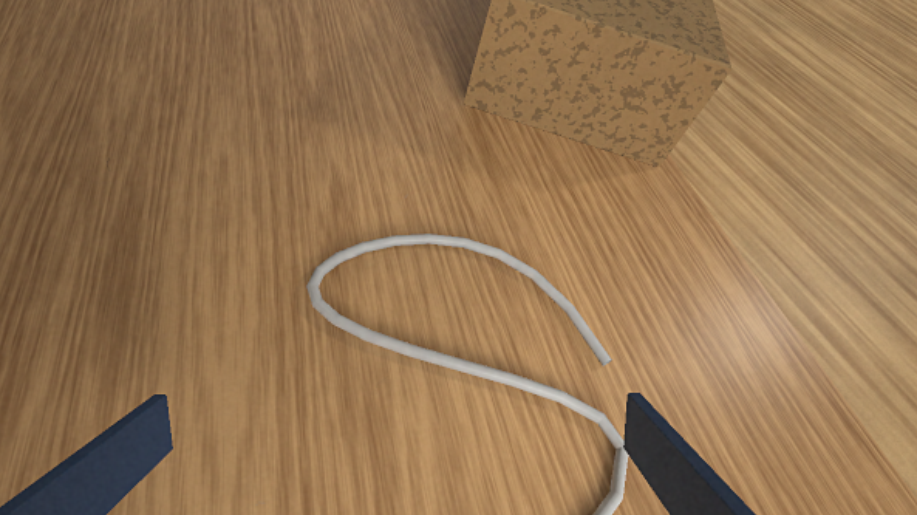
Input: to point at the box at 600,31 how must the gripper move in left right and up down
Report lengths in metres. Round it. Use a full sentence.
Output: Aligning the claw with the box in the tool frame takes 0.07 meters to the right and 0.11 meters up.
Input: To aim straight at the point at 325,85, how far up or down in the tool frame should the gripper travel (metres)? Round it. Use a full sentence.
Output: In the eye-in-hand camera, the up/down gap between the gripper's aim and the point at 325,85 is 0.09 meters up.
Input: sideways move needed to align with the point at 325,85 (metres)? Round it. Use a full sentence.
Output: For the fingers to line up with the point at 325,85, the hand should shift 0.04 meters to the left.
Input: Where's the point at 303,484 relative to the claw, left or right? Use a full sentence.
Output: Horizontally, the point at 303,484 is offset from the gripper to the left.
Input: Along the direction of approach, how far does the box lie ahead of the tips (metres)? Round it. Use a full sentence.
Output: Along the gripper's pointing direction, the box lies ahead of the fingertips by 0.10 meters.
Input: Up or down in my own frame, to aim at the point at 303,484? Use a full sentence.
Output: To point right at the point at 303,484, the image-frame shift for the gripper is down.
Input: How far is the point at 303,484 in front of your fingers, counting only the gripper's forward direction (metres)? Round it. Use a full sentence.
Output: The fingertips would come level with the point at 303,484 after a forward move of 0.01 meters.
Input: Measured only along the gripper's pointing direction, how far away from the fingertips is the point at 325,85 (metres)? Round it. Use a full sentence.
Output: Along where the gripper points, the separation between its tips and the point at 325,85 is 0.13 meters.
